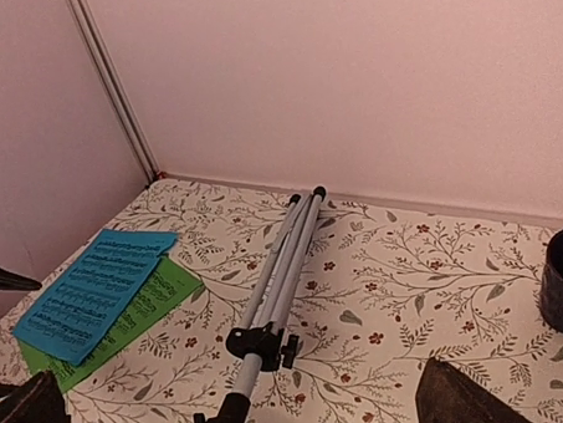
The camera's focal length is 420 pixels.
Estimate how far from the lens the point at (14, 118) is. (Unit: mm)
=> About 700 mm
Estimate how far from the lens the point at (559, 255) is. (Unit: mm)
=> About 400 mm
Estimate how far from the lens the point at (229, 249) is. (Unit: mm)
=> About 669 mm
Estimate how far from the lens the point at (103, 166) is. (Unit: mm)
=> About 899 mm
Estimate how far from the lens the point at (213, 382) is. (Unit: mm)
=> About 473 mm
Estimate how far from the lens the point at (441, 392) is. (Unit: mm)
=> About 92 mm
